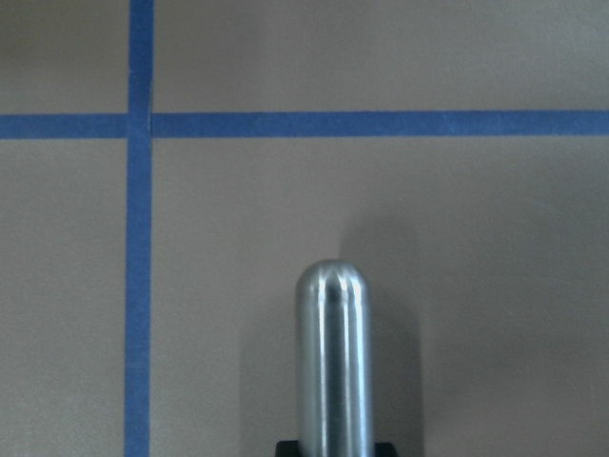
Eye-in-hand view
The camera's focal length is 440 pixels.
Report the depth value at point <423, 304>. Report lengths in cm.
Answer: ~16.8 cm
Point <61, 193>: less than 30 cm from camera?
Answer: Yes
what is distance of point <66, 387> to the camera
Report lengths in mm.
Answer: ~171 mm
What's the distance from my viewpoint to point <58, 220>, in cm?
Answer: ~17.2 cm
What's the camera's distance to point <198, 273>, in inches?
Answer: ~6.7 in
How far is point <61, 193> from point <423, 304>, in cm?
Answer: ~14.7 cm
